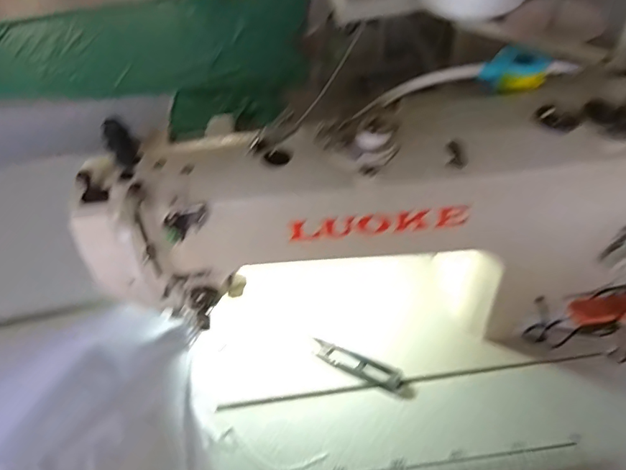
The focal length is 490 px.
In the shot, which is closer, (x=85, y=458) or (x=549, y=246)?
(x=549, y=246)

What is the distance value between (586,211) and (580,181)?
0.030 meters

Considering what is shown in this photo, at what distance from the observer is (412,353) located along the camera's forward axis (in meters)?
0.522

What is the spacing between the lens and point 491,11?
2.368ft

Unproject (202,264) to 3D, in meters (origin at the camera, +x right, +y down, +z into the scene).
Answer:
(-0.085, 0.023, 0.377)

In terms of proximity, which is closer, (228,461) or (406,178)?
(406,178)

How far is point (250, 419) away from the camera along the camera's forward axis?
455 millimetres

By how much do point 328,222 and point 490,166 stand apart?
0.115m

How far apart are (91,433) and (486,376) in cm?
36.8

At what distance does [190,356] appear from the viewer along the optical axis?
49.6 centimetres

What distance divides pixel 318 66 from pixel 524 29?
1.276m

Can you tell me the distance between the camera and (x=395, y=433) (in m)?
0.437

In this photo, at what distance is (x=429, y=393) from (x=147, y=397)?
0.872 feet

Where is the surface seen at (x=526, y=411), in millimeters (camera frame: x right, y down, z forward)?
(188, 156, 440)

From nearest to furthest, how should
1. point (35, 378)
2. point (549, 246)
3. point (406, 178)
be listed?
point (406, 178) → point (549, 246) → point (35, 378)

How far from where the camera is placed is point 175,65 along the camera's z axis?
2.411 m

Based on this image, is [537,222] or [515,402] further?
[515,402]

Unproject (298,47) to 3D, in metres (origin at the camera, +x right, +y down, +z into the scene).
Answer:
(-0.073, -0.941, 2.484)

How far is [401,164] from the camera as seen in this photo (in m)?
0.342

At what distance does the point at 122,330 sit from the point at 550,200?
42.1 centimetres

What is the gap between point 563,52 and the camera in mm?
718

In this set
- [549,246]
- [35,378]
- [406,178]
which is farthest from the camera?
[35,378]

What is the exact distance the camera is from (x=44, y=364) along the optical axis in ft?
1.631
